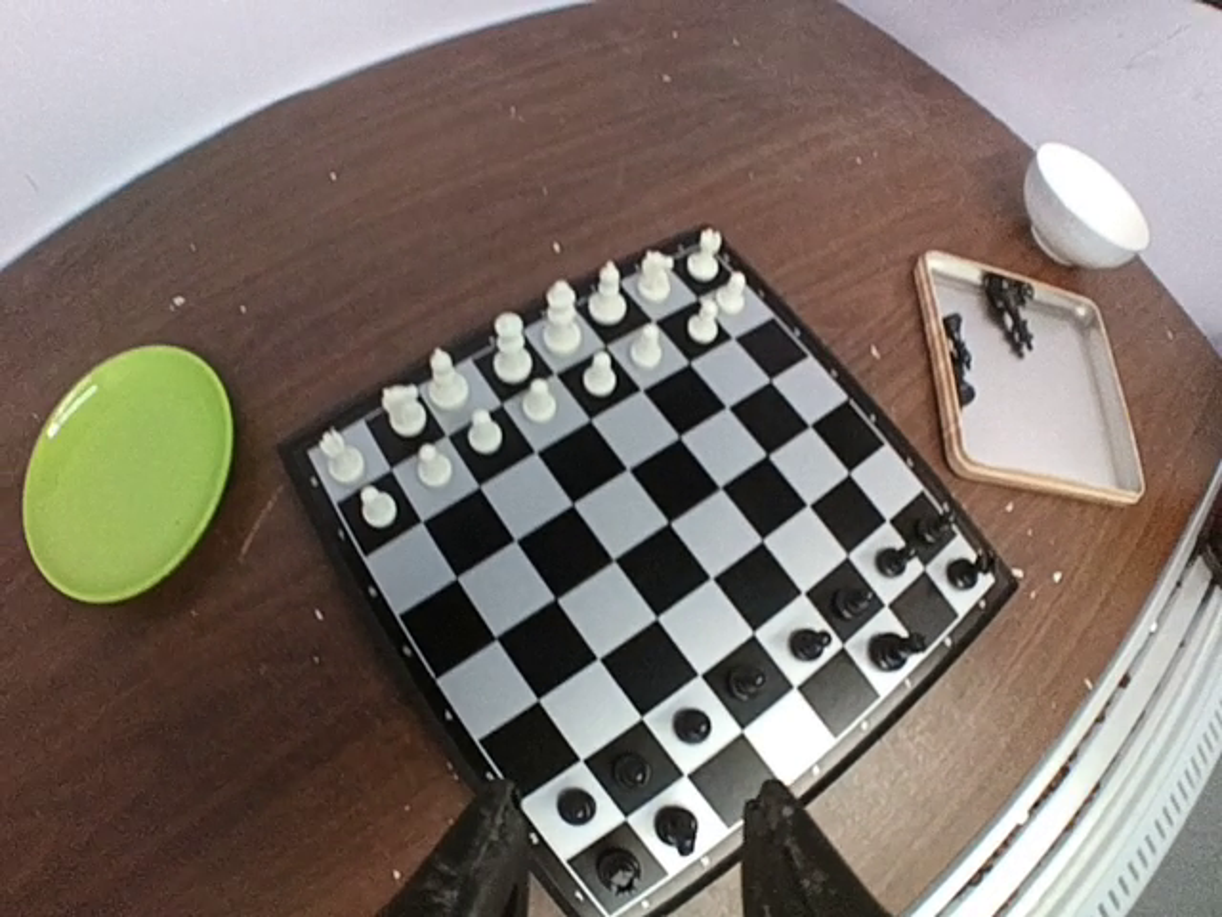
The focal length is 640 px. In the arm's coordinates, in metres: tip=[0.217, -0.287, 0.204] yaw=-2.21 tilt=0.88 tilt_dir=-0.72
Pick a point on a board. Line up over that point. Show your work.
Board: pixel (600, 572)
Where the gripper would land: (594, 785)
Gap right in the picture ~ 0.000 m
Gap up in the picture ~ 0.094 m
Picture right, in the arm's axes = (cos(yaw), sin(yaw)) = (cos(-2.21), sin(-2.21)) = (-0.597, -0.803)
Picture up, in the arm's axes = (-sin(yaw), cos(yaw)) = (0.803, -0.597)
Move = gap right * picture right + gap up * picture up = 0.000 * (-0.597, -0.803) + 0.094 * (0.803, -0.597) = (0.075, -0.056) m
Target = tip + move = (0.217, -0.287) + (0.075, -0.056) = (0.292, -0.343) m
Length of the move = sqrt(0.075**2 + (-0.056)**2) = 0.094 m
Lined up to begin with (within 0.02 m)? 0.094 >= 0.02, so no
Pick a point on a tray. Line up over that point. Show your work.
Tray: pixel (1045, 425)
Where the gripper would land: (594, 785)
Gap right in the picture ~ 0.294 m
Gap up in the picture ~ 0.201 m
Picture right, in the arm's axes = (cos(yaw), sin(yaw)) = (cos(-2.21), sin(-2.21)) = (-0.597, -0.803)
Picture up, in the arm's axes = (-sin(yaw), cos(yaw)) = (0.803, -0.597)
Move = gap right * picture right + gap up * picture up = 0.294 * (-0.597, -0.803) + 0.201 * (0.803, -0.597) = (-0.014, -0.356) m
Target = tip + move = (0.217, -0.287) + (-0.014, -0.356) = (0.203, -0.643) m
Length of the move = sqrt((-0.014)**2 + (-0.356)**2) = 0.356 m
Lined up to begin with (within 0.02 m)? 0.356 >= 0.02, so no
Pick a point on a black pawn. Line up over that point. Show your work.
Black pawn: pixel (888, 648)
Where the gripper would land: (594, 785)
Gap right in the picture ~ 0.133 m
Gap up in the picture ~ 0.057 m
Picture right, in the arm's axes = (cos(yaw), sin(yaw)) = (cos(-2.21), sin(-2.21)) = (-0.597, -0.803)
Picture up, in the arm's axes = (-sin(yaw), cos(yaw)) = (0.803, -0.597)
Move = gap right * picture right + gap up * picture up = 0.133 * (-0.597, -0.803) + 0.057 * (0.803, -0.597) = (-0.034, -0.141) m
Target = tip + move = (0.217, -0.287) + (-0.034, -0.141) = (0.183, -0.428) m
Length of the move = sqrt((-0.034)**2 + (-0.141)**2) = 0.145 m
Lined up to begin with (within 0.02 m)? 0.145 >= 0.02, so no
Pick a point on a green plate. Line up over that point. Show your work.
Green plate: pixel (134, 453)
Where the gripper would land: (594, 785)
Gap right in the picture ~ -0.267 m
Gap up in the picture ~ 0.144 m
Picture right, in the arm's axes = (cos(yaw), sin(yaw)) = (cos(-2.21), sin(-2.21)) = (-0.597, -0.803)
Picture up, in the arm's axes = (-sin(yaw), cos(yaw)) = (0.803, -0.597)
Move = gap right * picture right + gap up * picture up = -0.267 * (-0.597, -0.803) + 0.144 * (0.803, -0.597) = (0.275, 0.128) m
Target = tip + move = (0.217, -0.287) + (0.275, 0.128) = (0.492, -0.159) m
Length of the move = sqrt(0.275**2 + 0.128**2) = 0.303 m
Lined up to begin with (within 0.02 m)? 0.303 >= 0.02, so no
